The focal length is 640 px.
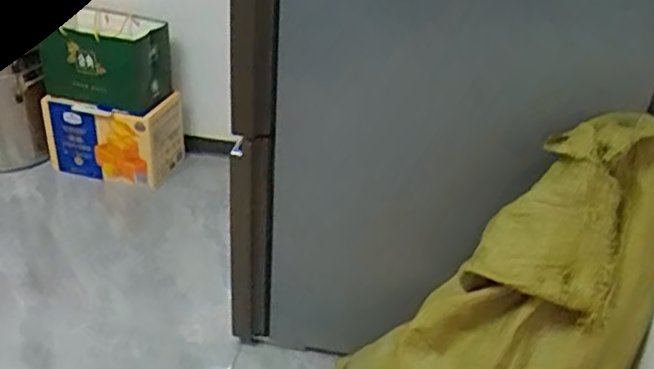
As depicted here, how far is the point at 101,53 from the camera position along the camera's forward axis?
1441 mm

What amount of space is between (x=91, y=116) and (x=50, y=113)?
0.11 m

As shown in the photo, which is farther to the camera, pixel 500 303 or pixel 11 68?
pixel 11 68

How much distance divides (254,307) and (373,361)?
9.39 inches

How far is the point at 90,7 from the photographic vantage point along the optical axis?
153.0 cm

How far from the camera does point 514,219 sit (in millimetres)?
843

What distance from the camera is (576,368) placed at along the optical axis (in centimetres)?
89.3

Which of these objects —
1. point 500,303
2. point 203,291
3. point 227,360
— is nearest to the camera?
point 500,303

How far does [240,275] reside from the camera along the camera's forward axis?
1.08 m

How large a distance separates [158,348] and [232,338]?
0.467 ft

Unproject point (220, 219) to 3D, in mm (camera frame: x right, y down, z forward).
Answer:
(-263, 86, 1574)

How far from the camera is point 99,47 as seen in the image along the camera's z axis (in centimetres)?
144.5

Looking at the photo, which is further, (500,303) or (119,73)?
(119,73)

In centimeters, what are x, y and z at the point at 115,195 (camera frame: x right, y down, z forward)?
(-53.2, 2.8, 159.8)

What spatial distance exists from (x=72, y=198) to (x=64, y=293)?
323mm

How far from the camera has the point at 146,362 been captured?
3.927 ft

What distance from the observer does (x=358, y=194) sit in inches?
50.63

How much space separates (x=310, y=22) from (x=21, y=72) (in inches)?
30.90

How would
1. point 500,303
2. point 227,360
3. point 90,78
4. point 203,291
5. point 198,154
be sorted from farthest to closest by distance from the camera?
point 198,154 → point 90,78 → point 203,291 → point 227,360 → point 500,303

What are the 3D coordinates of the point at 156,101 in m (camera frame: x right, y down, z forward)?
(-0.415, -0.202, 1.553)

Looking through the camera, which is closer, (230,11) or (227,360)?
(230,11)

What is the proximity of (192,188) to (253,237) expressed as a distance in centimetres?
68.8

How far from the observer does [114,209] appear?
155.7 cm
